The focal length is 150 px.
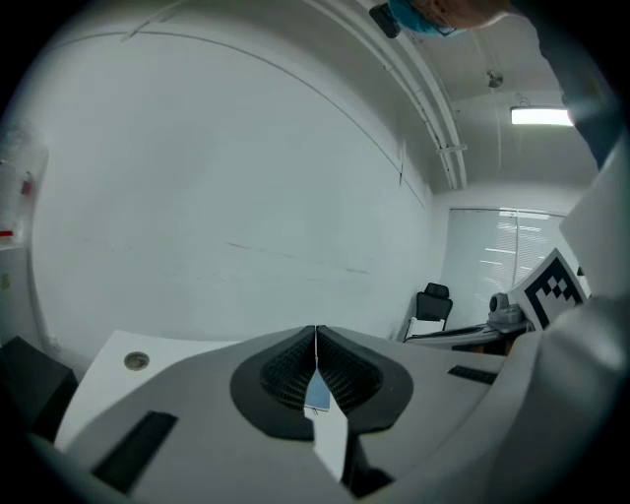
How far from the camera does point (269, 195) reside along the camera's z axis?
636 mm

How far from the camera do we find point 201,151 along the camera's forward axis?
0.442m

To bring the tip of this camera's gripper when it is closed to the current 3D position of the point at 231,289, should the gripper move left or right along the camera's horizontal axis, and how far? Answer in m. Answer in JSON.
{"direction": "left", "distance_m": 0.365}

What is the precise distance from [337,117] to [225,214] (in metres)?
0.946

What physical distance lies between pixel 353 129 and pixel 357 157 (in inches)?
8.92

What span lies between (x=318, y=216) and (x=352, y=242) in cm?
32.4

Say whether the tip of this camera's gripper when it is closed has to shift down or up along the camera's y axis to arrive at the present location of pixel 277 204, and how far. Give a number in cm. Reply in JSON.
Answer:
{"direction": "up", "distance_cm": 28.1}

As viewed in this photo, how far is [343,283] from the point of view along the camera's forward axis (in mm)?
964

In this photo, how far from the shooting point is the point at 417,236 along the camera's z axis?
5.413 ft

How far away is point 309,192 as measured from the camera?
2.462 feet

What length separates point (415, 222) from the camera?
1577mm

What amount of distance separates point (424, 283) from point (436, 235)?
0.760m

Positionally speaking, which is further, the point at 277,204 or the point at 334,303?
the point at 334,303

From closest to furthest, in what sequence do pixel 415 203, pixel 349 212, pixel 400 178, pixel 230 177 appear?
pixel 230 177
pixel 349 212
pixel 400 178
pixel 415 203

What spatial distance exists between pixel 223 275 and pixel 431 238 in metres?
2.653

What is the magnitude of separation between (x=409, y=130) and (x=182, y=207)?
252.0 cm

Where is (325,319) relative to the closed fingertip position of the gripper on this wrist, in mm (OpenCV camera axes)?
(63, 374, 796)

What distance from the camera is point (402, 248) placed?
1.409 m

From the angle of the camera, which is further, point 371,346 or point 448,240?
point 448,240

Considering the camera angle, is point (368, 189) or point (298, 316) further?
point (368, 189)

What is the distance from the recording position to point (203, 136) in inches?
16.96

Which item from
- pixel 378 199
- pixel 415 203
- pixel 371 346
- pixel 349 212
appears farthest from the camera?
pixel 415 203

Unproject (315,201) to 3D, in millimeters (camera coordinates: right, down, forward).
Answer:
(6, -280, 775)

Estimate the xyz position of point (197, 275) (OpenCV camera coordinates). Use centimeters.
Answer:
(-46.8, 8.8, 50.3)

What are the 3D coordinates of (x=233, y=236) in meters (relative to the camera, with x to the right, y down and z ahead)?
(-0.335, -0.068, 0.574)

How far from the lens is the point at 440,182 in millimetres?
1936

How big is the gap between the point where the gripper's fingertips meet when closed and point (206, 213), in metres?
0.620
